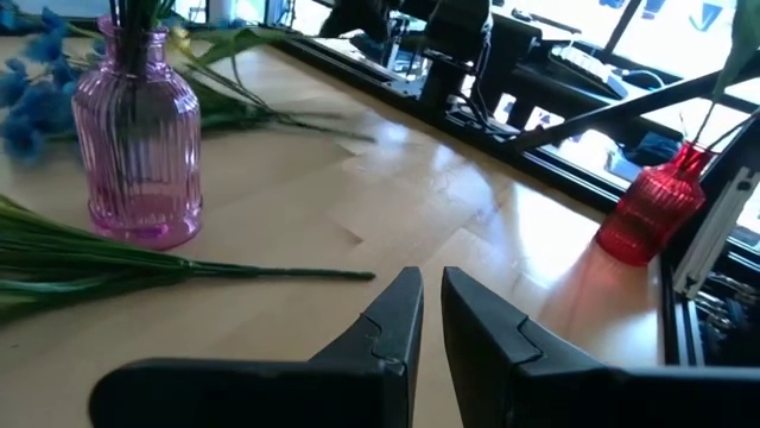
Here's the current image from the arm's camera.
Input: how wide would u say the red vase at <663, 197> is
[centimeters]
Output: It's about 5.9 cm across.
